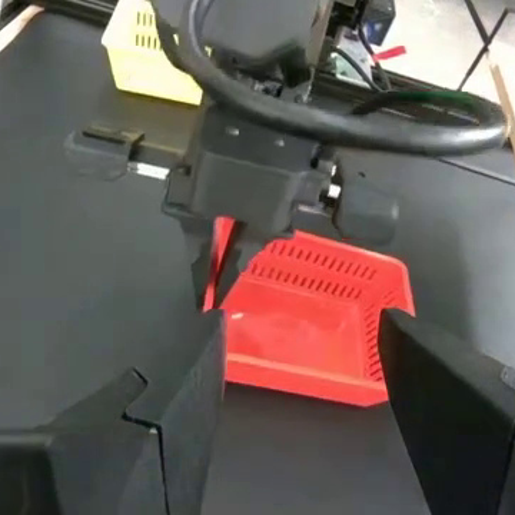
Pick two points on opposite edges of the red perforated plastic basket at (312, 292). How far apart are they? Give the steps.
True span ≈ 11.1 cm
Edge pixels: (301, 393), (330, 241)
Span in pixels = √((330 - 301)² + (393 - 241)²) = 155 px
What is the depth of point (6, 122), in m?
0.437
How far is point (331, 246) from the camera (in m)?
0.348
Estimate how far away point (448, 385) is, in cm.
7.6
